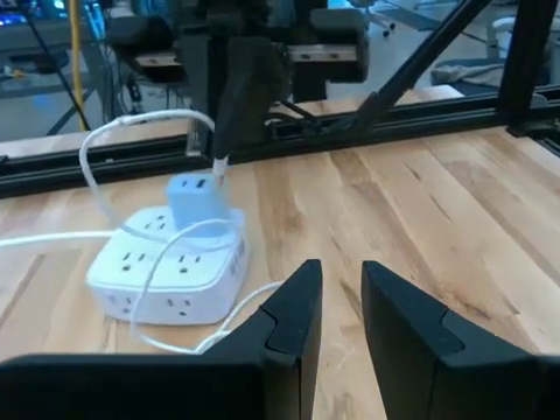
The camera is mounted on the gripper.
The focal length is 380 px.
Input: Relative to the camera, is pixel (302, 203) farther off than pixel (209, 268)? True or false?
Output: True.
Input: How far is pixel (371, 292) to pixel (302, 203)?
Output: Approximately 32.5 cm.
Input: Could you estimate how far pixel (520, 65) is from the camera?
Output: Approximately 46.5 cm.
